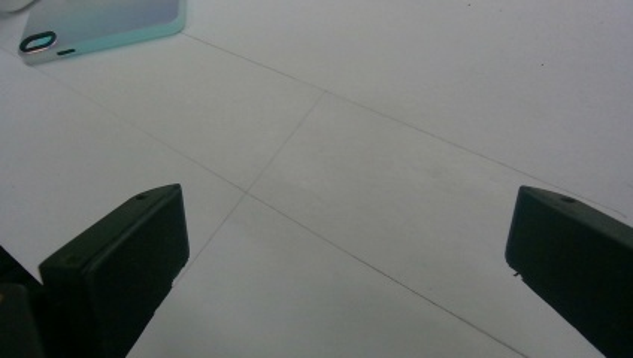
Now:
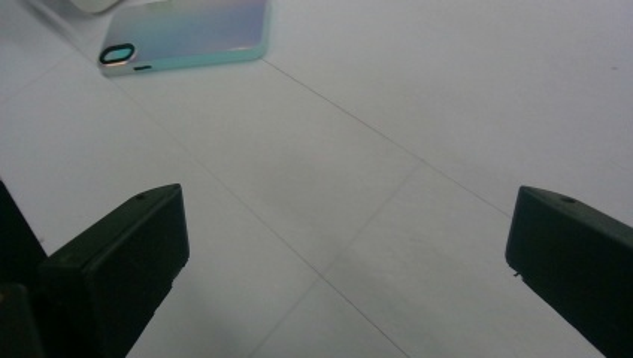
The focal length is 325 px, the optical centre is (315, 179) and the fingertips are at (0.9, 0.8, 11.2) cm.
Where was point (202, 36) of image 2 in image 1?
[121, 18]
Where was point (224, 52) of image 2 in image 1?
[144, 29]
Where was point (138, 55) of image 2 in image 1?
[59, 40]
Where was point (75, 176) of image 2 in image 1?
[5, 154]
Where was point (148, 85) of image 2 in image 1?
[74, 67]
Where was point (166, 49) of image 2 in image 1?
[87, 32]
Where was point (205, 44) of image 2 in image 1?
[125, 24]
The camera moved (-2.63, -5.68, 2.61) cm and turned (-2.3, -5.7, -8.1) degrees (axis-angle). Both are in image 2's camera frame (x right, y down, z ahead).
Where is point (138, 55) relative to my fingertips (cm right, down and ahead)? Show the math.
In image 1: (59, 40)
Lens distortion: small
Corrected for the turn = (59, 40) rotated by (2.3, 5.7, 8.1) degrees = (125, 3)
Parallax in y = 3 − 55 = -52 px
Pixels from centre = 3 − 179 = -176 px
Depth = (focal length × move down − pixels from centre × move ahead) / parallax = (325 × (-5.68) − (-176) × 2.61) / (-52) = (-1846 − (-459.36)) / (-52) = -1386.64 / (-52) = 26.7 cm
Right of the camera ≈ -14.7 cm
Down from the camera ≈ -10.3 cm
From the fingertips = (right, down, depth) − fingertips = (-14.7, -10.3, 26.7) − (0.9, 0.8, 11.2) = (-15.6, -11.1, 15.5) cm
Would the fingertips close on that exact spot? no
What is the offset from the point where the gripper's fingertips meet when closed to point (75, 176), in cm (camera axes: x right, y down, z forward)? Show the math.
In image 1: (5, 154)
Lens distortion: small
Corrected for the turn = (5, 154) rotated by (2.3, 5.7, 8.1) degrees = (67, 105)
Parallax in y = 105 − 176 = -71 px
Pixels from centre = 105 − 179 = -74 px
Depth = (focal length × move down − pixels from centre × move ahead) / parallax = (325 × (-5.68) − (-74) × 2.61) / (-71) = (-1846 − (-193.14)) / (-71) = -1652.86 / (-71) = 23.3 cm
Right of the camera ≈ -17.4 cm
Down from the camera ≈ -0.2 cm
From the fingertips = (right, down, depth) − fingertips = (-17.4, -0.2, 23.3) − (0.9, 0.8, 11.2) = (-18.3, -1.0, 12.1) cm
Would the fingertips close on that exact spot? no
